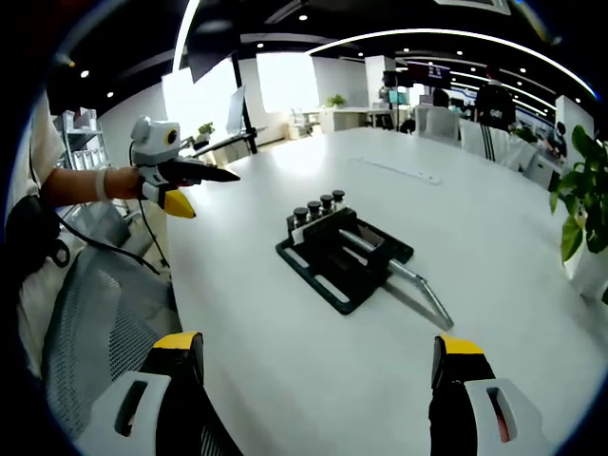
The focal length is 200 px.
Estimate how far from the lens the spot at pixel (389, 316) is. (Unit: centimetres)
Looks like 20 cm.
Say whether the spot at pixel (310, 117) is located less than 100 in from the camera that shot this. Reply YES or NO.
NO.
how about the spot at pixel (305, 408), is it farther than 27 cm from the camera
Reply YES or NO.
NO.
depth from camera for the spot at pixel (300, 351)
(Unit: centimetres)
Depth: 18 cm.
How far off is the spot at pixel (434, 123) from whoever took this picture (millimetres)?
Estimated at 1374 mm.
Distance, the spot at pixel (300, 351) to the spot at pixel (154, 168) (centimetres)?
Just about 31 cm.
